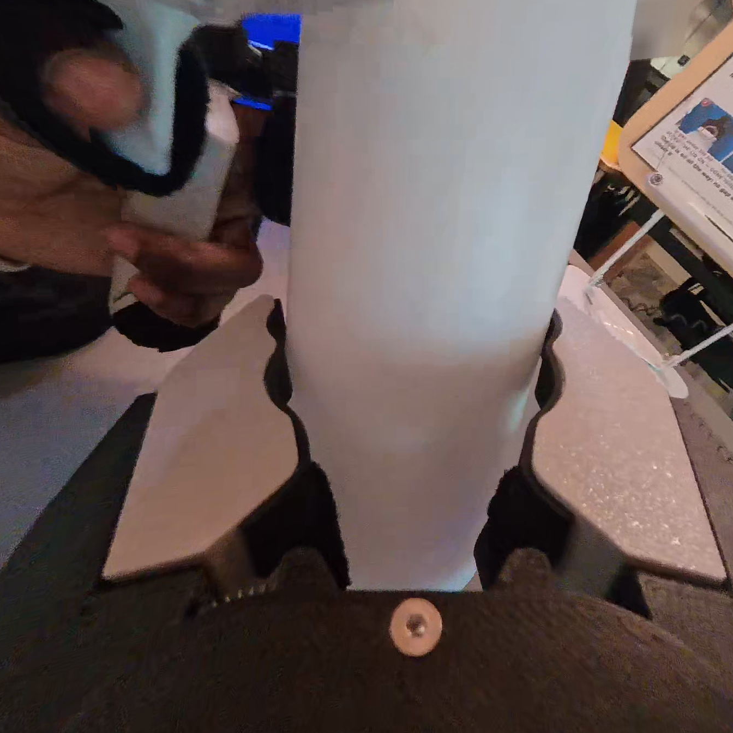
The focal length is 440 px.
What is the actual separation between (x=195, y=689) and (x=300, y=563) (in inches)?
0.66

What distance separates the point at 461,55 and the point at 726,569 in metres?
0.083

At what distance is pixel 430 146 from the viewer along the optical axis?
0.222ft

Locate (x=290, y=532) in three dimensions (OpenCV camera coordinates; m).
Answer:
(-0.012, 0.027, 0.079)

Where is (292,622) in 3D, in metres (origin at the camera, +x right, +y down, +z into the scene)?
(-0.008, 0.029, 0.055)

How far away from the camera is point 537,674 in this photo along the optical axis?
0.158ft

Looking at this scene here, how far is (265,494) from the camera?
7.4cm

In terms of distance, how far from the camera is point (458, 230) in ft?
0.244

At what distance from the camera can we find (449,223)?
0.242ft

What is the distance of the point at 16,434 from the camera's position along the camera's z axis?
0.606 feet

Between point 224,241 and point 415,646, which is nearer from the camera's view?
point 415,646

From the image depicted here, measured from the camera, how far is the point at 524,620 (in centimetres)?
5.2

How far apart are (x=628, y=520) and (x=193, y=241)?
0.145 metres

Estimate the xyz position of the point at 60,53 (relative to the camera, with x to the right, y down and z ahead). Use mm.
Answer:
(-55, -58, 82)

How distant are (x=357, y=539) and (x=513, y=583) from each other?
0.070 meters

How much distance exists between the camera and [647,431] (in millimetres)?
77

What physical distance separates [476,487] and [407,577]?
0.031 metres

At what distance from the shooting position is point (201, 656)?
5.3cm

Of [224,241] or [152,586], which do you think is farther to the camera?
[224,241]

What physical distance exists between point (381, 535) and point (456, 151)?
3.75 inches
